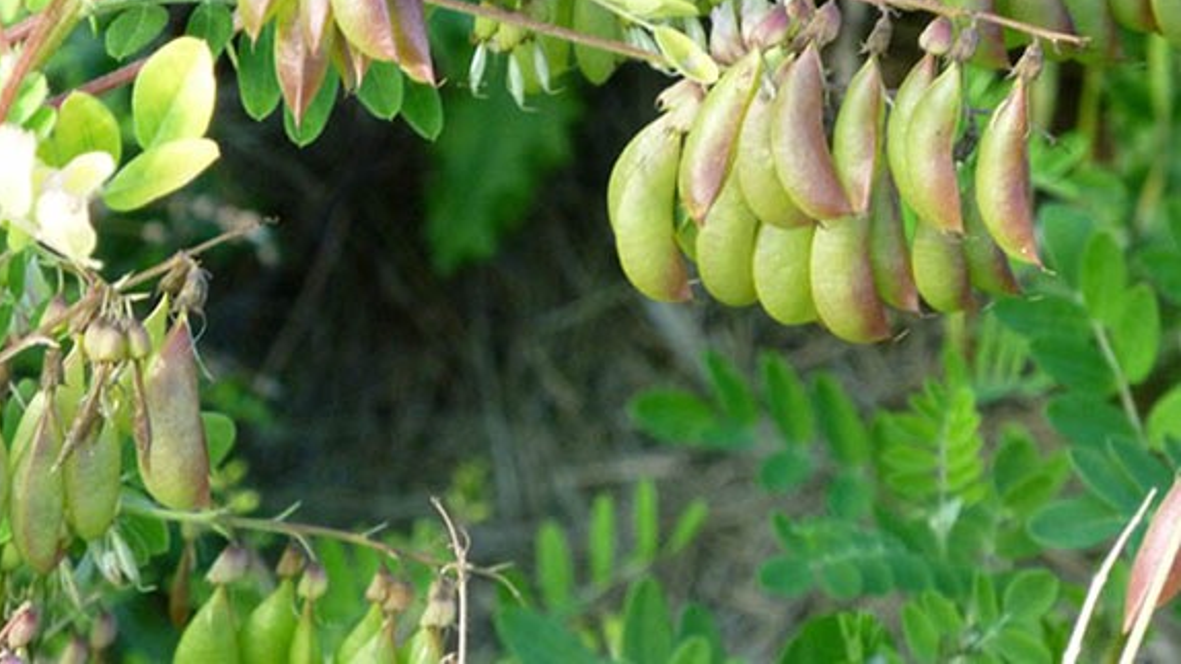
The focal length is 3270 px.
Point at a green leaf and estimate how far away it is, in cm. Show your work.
Position in the image: (159, 173)
Edge pixels: (105, 200), (215, 142)
Size in pixels = √((215 − 105)² + (200 − 142)²) = 124 px
Physical size ≈ 1.5 cm
Depth = focal length × physical size / size in pixels = 3270 × 1.5 / 124 = 39.6 cm
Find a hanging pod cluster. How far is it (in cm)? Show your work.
Position in the image: (826, 183)
Edge pixels: (612, 179), (1027, 188)
Size in pixels = √((1027 − 612)² + (188 − 179)²) = 415 px
Physical size ≈ 5.4 cm
Depth = focal length × physical size / size in pixels = 3270 × 5.4 / 415 = 42.5 cm
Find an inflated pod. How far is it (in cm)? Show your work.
Position in the image: (1007, 177)
Edge pixels: (1011, 255), (1013, 83)
Size in pixels = √((1013 − 1011)² + (255 − 83)²) = 172 px
Physical size ≈ 2.2 cm
Depth = focal length × physical size / size in pixels = 3270 × 2.2 / 172 = 41.8 cm
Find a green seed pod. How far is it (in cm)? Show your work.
Position in the image: (173, 426)
Edge pixels: (173, 323), (175, 508)
Size in pixels = √((175 − 173)² + (508 − 323)²) = 185 px
Physical size ≈ 2.3 cm
Depth = focal length × physical size / size in pixels = 3270 × 2.3 / 185 = 40.7 cm
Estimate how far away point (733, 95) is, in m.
0.417
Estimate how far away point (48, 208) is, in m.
0.365
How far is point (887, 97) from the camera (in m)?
0.426
